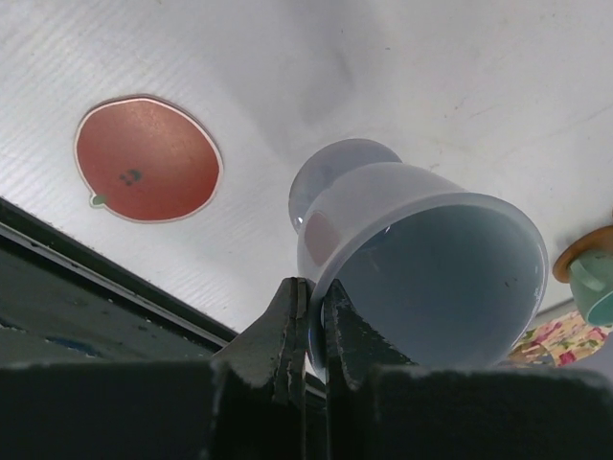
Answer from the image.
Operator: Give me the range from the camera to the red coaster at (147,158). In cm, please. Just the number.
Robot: 24.8
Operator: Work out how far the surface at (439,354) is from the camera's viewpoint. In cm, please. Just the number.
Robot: 16.5
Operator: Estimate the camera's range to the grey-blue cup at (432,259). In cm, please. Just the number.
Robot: 18.6
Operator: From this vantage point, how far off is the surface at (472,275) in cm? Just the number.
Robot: 17.0
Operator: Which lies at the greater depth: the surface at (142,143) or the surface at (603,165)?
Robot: surface at (603,165)
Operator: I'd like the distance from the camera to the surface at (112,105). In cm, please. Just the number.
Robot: 22.2
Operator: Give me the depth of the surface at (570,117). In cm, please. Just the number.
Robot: 31.3
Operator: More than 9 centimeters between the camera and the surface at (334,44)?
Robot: yes
